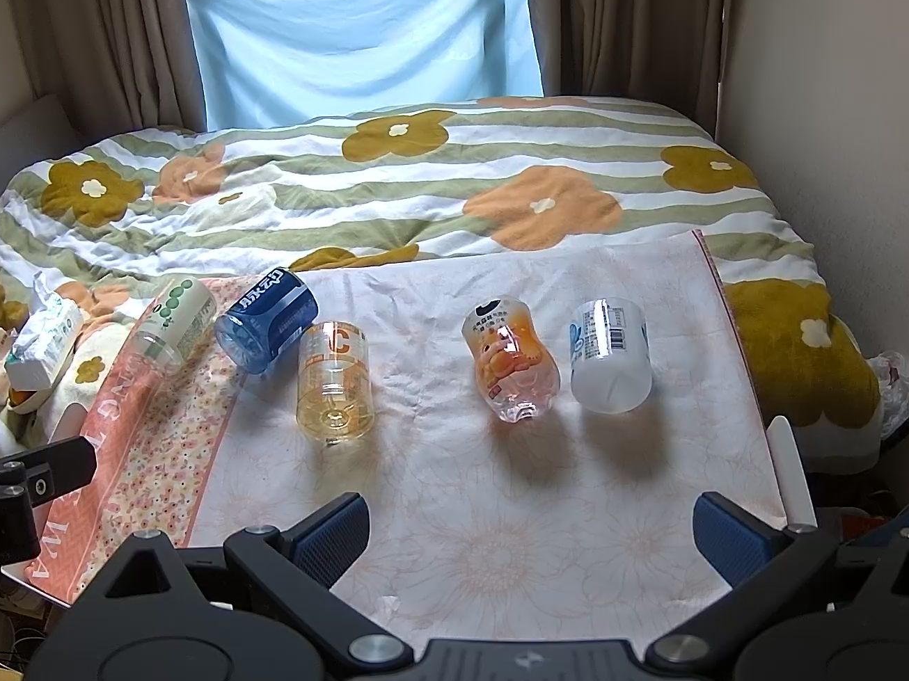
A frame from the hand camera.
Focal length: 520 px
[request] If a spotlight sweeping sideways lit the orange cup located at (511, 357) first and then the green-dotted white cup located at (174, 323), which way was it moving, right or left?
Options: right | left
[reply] left
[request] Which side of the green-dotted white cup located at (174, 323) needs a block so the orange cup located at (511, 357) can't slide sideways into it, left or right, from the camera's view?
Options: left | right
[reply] right
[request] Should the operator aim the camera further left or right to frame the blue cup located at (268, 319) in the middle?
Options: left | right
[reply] left
